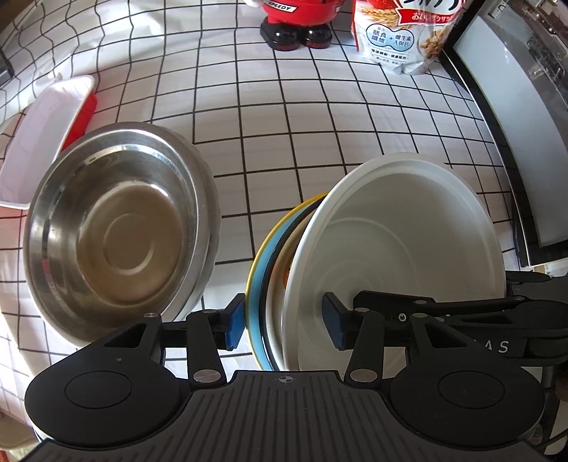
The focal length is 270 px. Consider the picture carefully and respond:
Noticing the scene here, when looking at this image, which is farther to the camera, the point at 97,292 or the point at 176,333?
the point at 97,292

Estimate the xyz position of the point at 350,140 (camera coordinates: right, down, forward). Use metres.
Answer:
(0.068, -0.097, 0.260)

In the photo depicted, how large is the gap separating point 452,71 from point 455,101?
6.7cm

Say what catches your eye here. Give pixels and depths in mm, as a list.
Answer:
- steel bowl [117, 227]: 207 mm
- grid-checked tablecloth [284, 141]: 252 mm

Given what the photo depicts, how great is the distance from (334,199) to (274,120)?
18.1cm

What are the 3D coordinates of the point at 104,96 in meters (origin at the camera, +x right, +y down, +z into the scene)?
(-0.231, -0.176, 0.247)

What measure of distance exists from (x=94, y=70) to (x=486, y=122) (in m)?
0.542

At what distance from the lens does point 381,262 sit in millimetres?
166

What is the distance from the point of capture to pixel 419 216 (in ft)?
0.489

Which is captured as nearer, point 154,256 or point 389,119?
point 154,256

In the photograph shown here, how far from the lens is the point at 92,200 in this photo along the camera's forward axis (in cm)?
19.7

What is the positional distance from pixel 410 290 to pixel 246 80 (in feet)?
0.885

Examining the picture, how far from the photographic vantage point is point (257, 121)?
25.4cm

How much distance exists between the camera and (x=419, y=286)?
6.52 inches

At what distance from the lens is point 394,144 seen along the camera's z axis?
0.265 metres

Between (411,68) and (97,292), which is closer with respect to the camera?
(97,292)

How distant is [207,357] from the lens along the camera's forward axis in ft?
0.222

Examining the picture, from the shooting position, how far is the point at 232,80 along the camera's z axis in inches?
10.39
